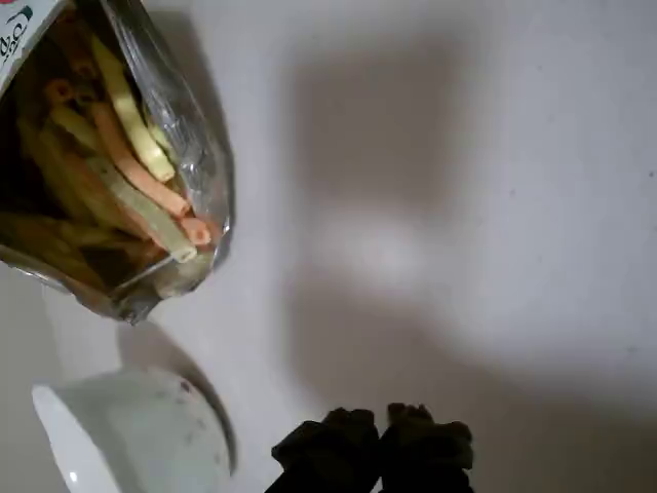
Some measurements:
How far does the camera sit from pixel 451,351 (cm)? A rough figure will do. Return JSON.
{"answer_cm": 15}

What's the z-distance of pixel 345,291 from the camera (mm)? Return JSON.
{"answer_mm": 169}

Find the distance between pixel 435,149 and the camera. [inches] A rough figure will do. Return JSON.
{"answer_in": 5}

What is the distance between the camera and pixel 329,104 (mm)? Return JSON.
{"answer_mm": 148}

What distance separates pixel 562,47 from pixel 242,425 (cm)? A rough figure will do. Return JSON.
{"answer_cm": 21}

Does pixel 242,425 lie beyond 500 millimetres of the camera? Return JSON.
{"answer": false}

